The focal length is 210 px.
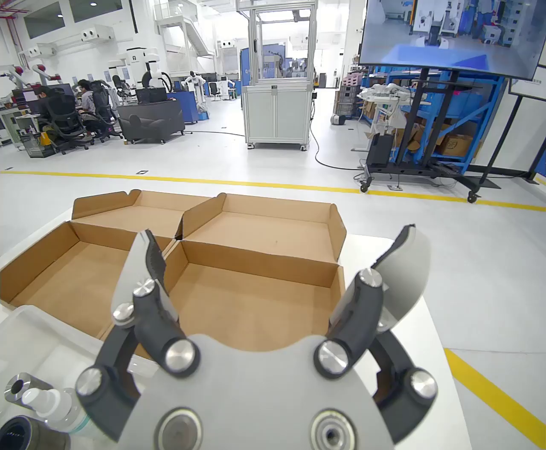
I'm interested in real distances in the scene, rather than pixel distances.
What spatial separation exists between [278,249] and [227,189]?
162.7 cm

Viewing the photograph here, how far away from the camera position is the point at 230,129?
3813 millimetres

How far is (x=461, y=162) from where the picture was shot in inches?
81.69

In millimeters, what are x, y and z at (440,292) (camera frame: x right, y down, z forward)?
(903, 381, 975)

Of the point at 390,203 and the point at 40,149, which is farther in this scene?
the point at 40,149

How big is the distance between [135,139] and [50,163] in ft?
4.029

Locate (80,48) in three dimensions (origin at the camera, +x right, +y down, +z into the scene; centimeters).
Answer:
(-418.1, -391.0, 424.5)

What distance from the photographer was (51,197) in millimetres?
1989

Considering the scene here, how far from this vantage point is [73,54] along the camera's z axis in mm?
4307

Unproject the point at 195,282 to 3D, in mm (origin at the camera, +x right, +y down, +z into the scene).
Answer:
(-141, 132, 420)

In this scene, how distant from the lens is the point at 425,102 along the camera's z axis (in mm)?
1853

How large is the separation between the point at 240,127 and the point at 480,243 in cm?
381.6

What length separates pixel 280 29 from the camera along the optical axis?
8.856 ft

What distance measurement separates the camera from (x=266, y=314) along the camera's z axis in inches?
14.31

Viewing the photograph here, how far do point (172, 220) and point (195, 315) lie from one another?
10.73 inches

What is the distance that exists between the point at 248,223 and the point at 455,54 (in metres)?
2.169

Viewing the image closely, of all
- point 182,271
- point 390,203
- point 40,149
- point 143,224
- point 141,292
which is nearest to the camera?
point 141,292

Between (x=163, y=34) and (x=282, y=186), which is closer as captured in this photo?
(x=282, y=186)

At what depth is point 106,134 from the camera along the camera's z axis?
362.5 centimetres

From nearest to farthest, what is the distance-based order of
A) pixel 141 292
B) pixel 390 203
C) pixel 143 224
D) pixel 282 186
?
1. pixel 141 292
2. pixel 143 224
3. pixel 390 203
4. pixel 282 186

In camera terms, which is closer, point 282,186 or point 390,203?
point 390,203

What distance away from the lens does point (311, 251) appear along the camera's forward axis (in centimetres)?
40.3

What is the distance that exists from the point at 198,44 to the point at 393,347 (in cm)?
614.2
